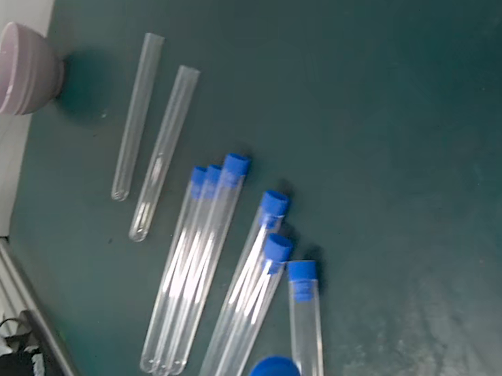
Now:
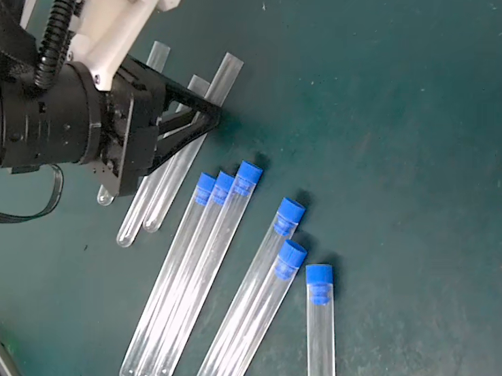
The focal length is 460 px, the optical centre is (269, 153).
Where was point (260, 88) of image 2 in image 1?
[242, 74]
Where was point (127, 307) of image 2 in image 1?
[145, 299]
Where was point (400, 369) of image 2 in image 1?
[383, 368]
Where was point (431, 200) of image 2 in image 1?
[408, 187]
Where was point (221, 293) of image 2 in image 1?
[220, 287]
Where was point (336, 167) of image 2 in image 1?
[315, 155]
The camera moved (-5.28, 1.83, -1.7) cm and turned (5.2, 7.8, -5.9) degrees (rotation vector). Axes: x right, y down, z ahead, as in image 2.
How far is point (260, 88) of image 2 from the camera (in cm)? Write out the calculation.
Match in image 1: (242, 74)
Lens distortion: small
Without the rotation = (242, 74) rotated by (-5.2, -7.8, 5.9) degrees = (185, 110)
Disparity in x = 185 - 260 = -75 px
Pixels from centre = 185 - 269 = -84 px
Depth = (focal length * move right - pixels from centre * move ahead) / disparity = (460 * (-5.28) - (-84) * (-1.7)) / (-75) = (-2428.8 - 142.8) / (-75) = -2571.6 / (-75) = 34.3 cm
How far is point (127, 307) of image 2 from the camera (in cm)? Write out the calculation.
Match in image 1: (145, 299)
Lens distortion: small, but non-square pixels can throw off triangulation
Depth by eye: about 37.4 cm
